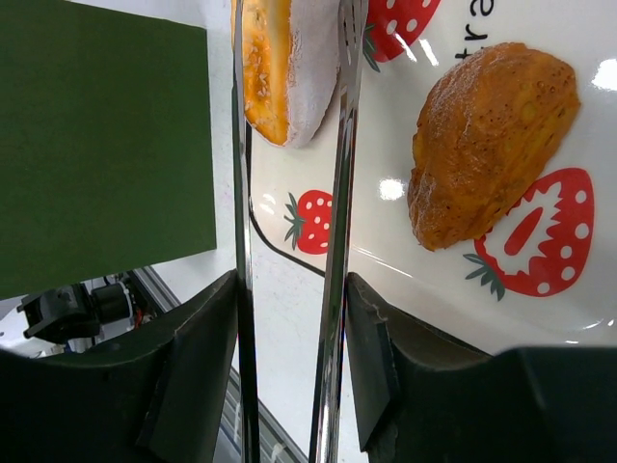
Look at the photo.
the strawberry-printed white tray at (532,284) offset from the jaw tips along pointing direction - 1 centimetre.
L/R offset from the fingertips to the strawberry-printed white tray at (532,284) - 11 centimetres right.
